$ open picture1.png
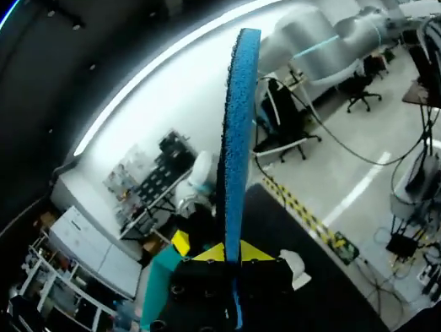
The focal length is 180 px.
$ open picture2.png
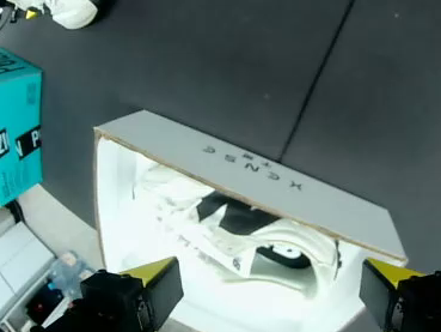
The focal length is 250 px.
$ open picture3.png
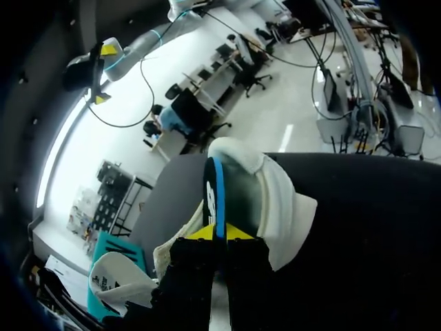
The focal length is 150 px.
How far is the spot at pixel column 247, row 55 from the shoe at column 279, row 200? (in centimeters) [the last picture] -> about 281 cm
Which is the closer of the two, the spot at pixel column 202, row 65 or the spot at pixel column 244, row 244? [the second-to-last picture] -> the spot at pixel column 244, row 244
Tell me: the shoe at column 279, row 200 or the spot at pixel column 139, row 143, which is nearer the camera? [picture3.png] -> the shoe at column 279, row 200
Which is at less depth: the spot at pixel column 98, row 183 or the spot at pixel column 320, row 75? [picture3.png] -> the spot at pixel column 320, row 75
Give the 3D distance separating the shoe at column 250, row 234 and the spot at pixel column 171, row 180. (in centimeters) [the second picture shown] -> about 12 cm
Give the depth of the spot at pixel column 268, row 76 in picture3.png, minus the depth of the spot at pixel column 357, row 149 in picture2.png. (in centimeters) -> 198 cm
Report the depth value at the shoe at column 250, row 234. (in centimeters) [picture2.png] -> about 26 cm
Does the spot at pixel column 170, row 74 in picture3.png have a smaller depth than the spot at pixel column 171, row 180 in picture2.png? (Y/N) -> N
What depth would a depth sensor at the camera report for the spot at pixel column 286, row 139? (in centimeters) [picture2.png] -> about 30 cm
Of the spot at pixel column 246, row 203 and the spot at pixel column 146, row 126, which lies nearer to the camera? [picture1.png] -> the spot at pixel column 246, row 203
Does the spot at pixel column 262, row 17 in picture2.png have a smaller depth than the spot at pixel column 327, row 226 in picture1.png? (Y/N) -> Y
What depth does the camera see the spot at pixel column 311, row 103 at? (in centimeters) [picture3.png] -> about 127 cm
